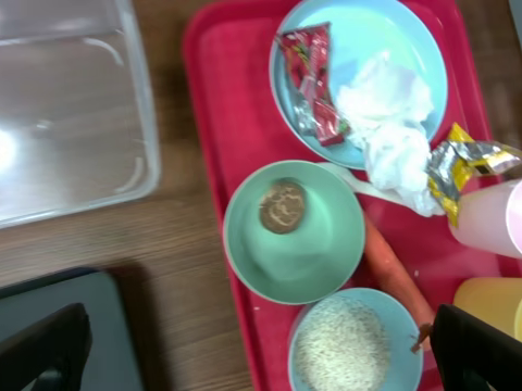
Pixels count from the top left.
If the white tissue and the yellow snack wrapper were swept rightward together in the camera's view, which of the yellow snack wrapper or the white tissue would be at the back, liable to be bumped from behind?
The white tissue
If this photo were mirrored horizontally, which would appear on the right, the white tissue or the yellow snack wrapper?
The white tissue
